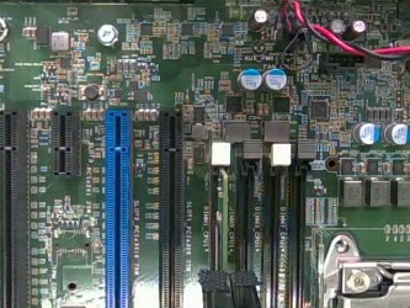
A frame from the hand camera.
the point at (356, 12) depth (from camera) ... 190 millimetres
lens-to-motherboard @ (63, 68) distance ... 191 millimetres
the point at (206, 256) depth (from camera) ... 196 millimetres
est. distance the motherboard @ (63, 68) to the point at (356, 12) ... 118 millimetres
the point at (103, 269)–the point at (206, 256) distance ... 41 millimetres
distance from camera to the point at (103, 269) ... 196 millimetres
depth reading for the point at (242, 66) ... 192 millimetres
